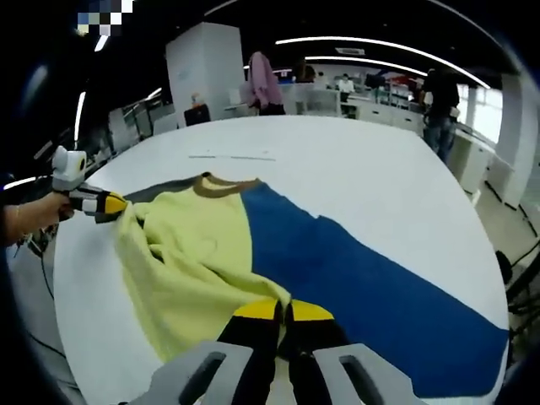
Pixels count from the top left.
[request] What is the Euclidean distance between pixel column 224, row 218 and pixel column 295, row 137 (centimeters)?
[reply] Approximately 38.4 cm.
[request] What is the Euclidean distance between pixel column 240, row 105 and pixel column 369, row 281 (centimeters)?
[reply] Approximately 272.5 cm.
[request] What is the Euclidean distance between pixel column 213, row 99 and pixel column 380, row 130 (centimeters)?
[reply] Approximately 267.7 cm.
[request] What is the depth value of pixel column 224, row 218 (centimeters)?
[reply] Roughly 23.3 cm from the viewpoint.
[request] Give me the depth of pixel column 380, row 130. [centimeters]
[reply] That's 57.5 cm.
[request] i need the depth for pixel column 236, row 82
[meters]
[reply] Its depth is about 2.494 m.
